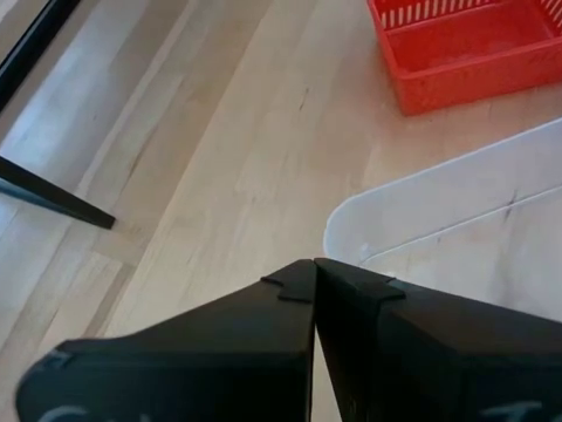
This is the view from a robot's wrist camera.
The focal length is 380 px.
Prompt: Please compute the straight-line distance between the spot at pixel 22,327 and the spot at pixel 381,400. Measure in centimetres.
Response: Straight-line distance, the spot at pixel 22,327 to the spot at pixel 381,400: 30.1 centimetres.

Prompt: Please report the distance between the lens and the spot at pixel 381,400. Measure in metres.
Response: The distance between the lens and the spot at pixel 381,400 is 0.055 metres.

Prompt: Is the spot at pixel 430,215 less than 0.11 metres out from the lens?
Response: No

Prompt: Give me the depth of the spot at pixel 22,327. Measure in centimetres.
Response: The z-distance from the camera to the spot at pixel 22,327 is 27.0 centimetres.

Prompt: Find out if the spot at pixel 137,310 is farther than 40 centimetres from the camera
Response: No

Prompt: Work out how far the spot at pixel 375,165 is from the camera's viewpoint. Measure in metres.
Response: Relative to the camera, the spot at pixel 375,165 sits at a depth of 0.280 metres.

